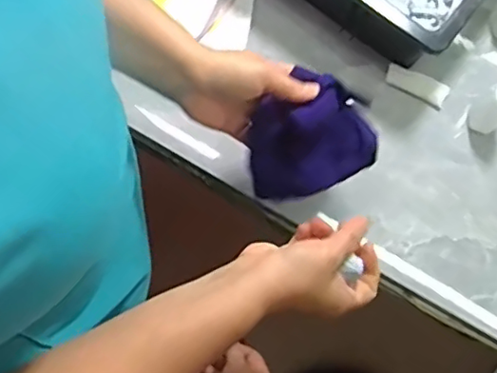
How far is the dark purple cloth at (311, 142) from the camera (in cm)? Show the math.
Edge pixels: (300, 66), (300, 198)
Real span ~ 12.2 cm
Span in the image = 198 - 66 = 132 px
Focal length ~ 600 px
Distance from the camera = focal length * real span / span in the image = 600 * 12.2 / 132 = 55.5 cm
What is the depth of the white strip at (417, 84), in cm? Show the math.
Edge pixels: (387, 70), (445, 99)
Real span ~ 7.3 cm
Span in the image = sqrt((445 - 387)**2 + (99 - 70)**2) = 65 px
Distance from the camera = focal length * real span / span in the image = 600 * 7.3 / 65 = 67.4 cm
